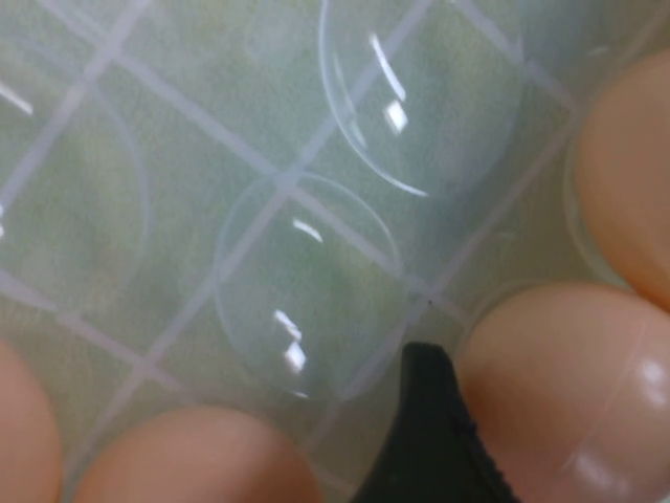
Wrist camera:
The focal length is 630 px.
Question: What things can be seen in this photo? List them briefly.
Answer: Brown eggs, clear plastic with round hollows, a tiled surface, a dark gripper tip

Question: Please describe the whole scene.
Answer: Several smooth, light brown eggs sit around the lower and right edges of the view, with clear plastic that has round hollows between them. A greenish surface with pale lines like tile grout shows through the plastic. A dark, blurry gripper tip reaches in from the bottom.

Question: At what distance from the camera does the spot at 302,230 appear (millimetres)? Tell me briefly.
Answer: The camera is 119mm from the spot at 302,230.

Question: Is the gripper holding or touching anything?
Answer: It doesn't appear to be holding anything, though its dark tip is close to an egg and it's hard to tell whether they touch.

